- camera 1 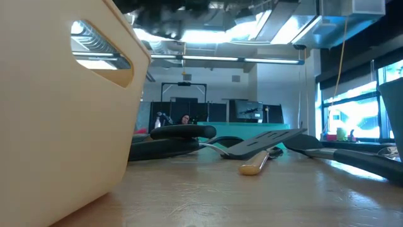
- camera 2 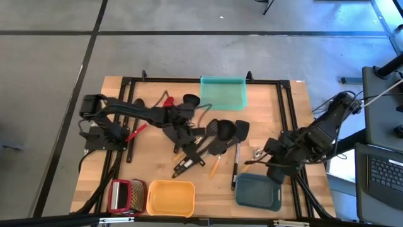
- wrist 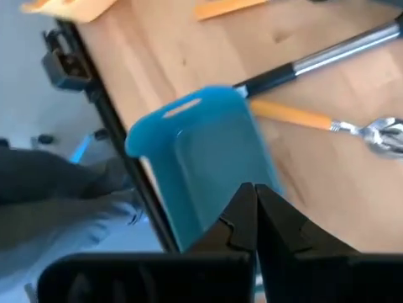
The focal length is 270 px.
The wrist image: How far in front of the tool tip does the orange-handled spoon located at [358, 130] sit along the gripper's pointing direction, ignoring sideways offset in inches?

7.4 inches ahead.

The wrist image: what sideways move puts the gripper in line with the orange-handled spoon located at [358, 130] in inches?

5.0 inches right, approximately.

